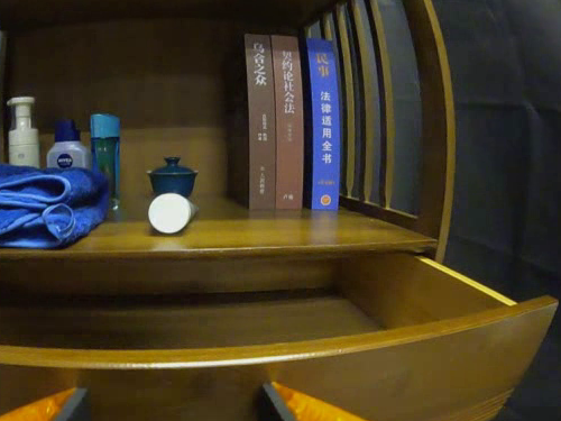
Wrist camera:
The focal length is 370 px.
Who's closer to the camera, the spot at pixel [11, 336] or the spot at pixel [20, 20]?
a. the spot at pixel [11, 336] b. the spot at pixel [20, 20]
a
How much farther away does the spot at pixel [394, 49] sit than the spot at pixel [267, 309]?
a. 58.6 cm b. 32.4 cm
a
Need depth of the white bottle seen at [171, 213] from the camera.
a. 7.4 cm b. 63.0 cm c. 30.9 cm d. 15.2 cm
c
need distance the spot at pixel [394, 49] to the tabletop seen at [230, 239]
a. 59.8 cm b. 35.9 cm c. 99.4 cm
c
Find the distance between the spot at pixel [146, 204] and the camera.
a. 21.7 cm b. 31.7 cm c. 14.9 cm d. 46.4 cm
d
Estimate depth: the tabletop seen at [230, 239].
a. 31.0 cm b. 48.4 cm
a
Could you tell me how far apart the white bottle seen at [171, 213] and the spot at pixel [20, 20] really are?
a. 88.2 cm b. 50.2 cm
b
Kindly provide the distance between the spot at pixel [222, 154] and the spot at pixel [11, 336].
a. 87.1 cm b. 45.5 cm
b
